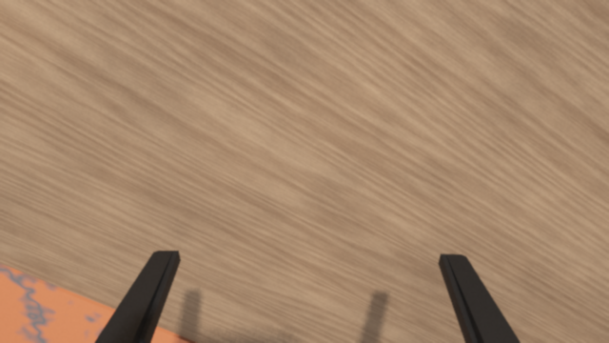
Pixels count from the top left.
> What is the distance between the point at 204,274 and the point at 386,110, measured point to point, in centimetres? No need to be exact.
I get 11 centimetres.
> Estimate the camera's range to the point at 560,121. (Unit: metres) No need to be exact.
Looks like 0.15 metres.
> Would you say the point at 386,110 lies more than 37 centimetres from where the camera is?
Nope
